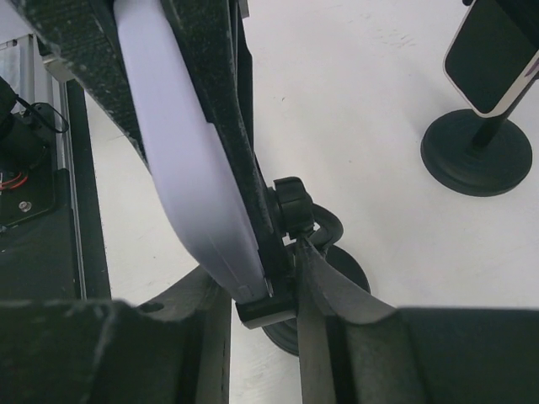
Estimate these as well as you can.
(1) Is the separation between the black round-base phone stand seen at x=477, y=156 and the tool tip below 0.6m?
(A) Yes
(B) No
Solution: (A)
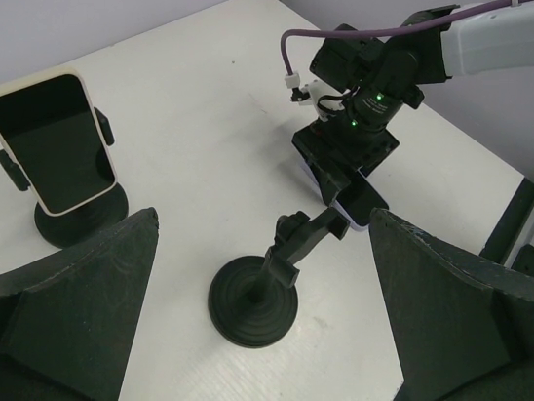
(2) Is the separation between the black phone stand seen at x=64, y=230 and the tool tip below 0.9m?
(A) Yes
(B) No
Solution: (A)
